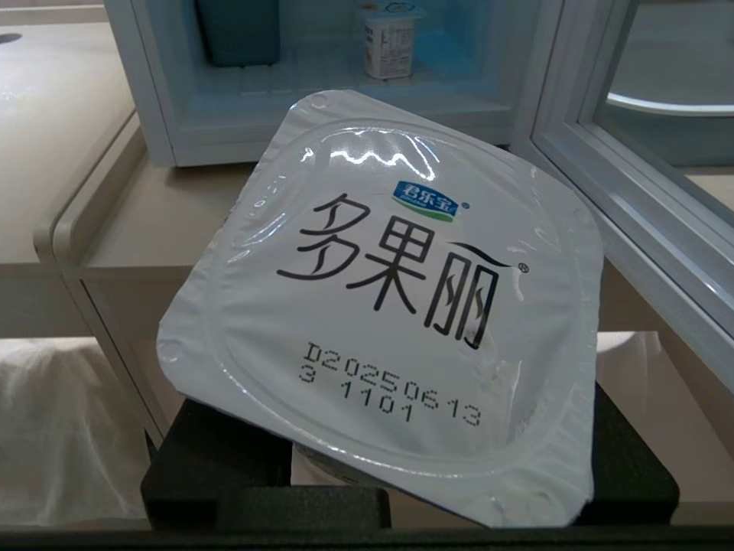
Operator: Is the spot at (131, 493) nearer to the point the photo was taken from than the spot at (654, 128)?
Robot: No
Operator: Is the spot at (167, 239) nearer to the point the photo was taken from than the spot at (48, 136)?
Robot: Yes
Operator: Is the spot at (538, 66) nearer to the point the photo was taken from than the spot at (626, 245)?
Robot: No
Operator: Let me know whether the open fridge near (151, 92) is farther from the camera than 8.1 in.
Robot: Yes
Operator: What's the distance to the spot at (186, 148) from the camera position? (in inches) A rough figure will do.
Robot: 18 in
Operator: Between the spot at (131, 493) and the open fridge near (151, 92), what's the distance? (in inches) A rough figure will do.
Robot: 23 in
